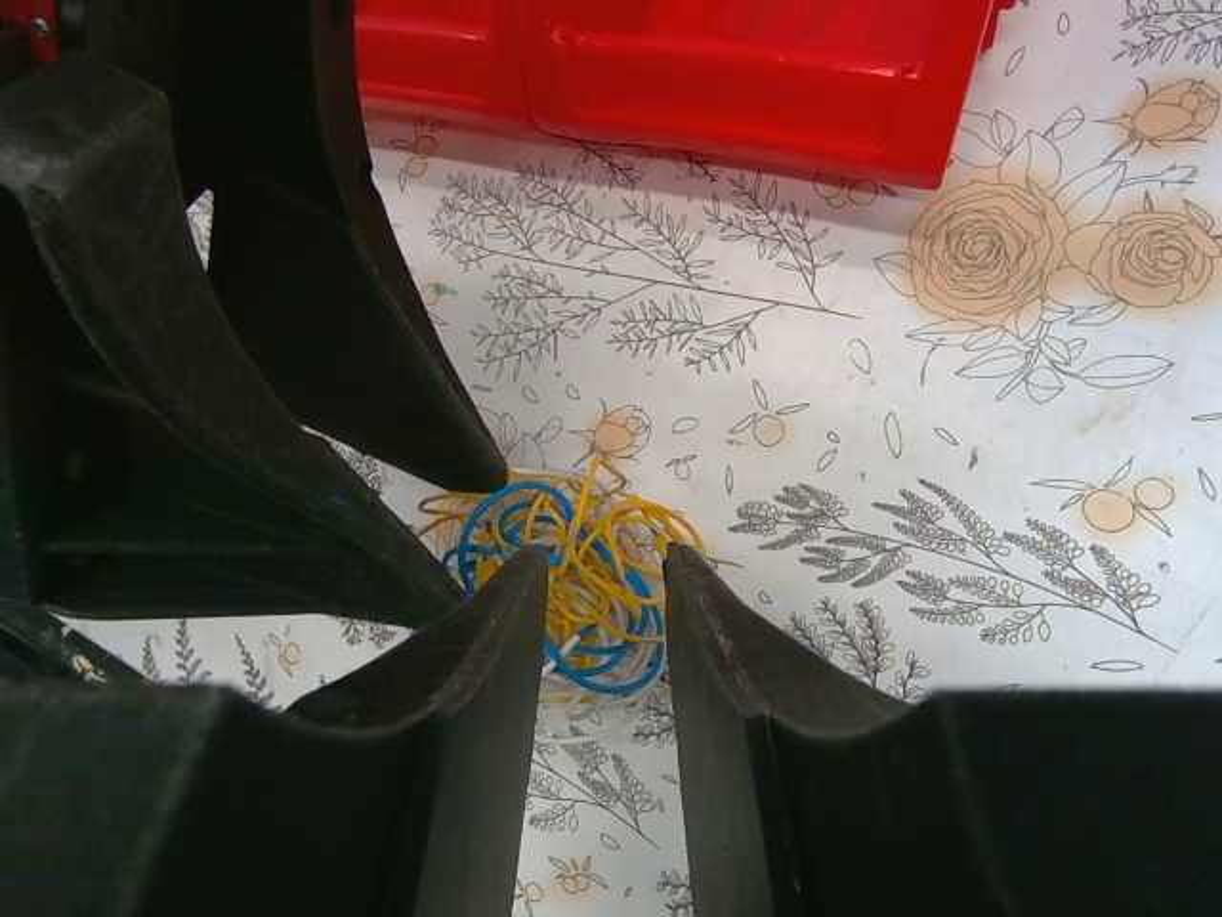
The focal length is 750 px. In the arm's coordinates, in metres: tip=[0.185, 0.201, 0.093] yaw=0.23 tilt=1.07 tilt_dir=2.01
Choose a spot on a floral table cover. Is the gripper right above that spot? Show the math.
Floral table cover: pixel (927, 411)
Going straight down, the gripper lands at: (705, 572)
Offset right in the picture ~ 0.064 m
Offset up in the picture ~ 0.045 m
Picture right, in the arm's axes = (cos(yaw), sin(yaw)) = (cos(0.23), sin(0.23)) = (0.974, 0.228)
Picture up, in the arm's axes = (-sin(yaw), cos(yaw)) = (-0.228, 0.974)
Move = offset right * picture right + offset up * picture up = 0.064 * (0.974, 0.228) + 0.045 * (-0.228, 0.974) = (0.052, 0.058) m
Target = tip + move = (0.185, 0.201) + (0.052, 0.058) = (0.237, 0.259) m
Length of the move = sqrt(0.052**2 + 0.058**2) = 0.078 m
Lined up (within 0.02 m)? 0.078 >= 0.02, so no
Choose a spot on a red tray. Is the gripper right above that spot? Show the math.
Red tray: pixel (850, 86)
Going straight down, the gripper lands at: (705, 572)
Offset right in the picture ~ 0.050 m
Offset up in the picture ~ 0.118 m
Picture right, in the arm's axes = (cos(yaw), sin(yaw)) = (cos(0.23), sin(0.23)) = (0.974, 0.228)
Picture up, in the arm's axes = (-sin(yaw), cos(yaw)) = (-0.228, 0.974)
Move = offset right * picture right + offset up * picture up = 0.050 * (0.974, 0.228) + 0.118 * (-0.228, 0.974) = (0.022, 0.126) m
Target = tip + move = (0.185, 0.201) + (0.022, 0.126) = (0.207, 0.327) m
Length of the move = sqrt(0.022**2 + 0.126**2) = 0.128 m
Lined up (within 0.02 m)? 0.128 >= 0.02, so no
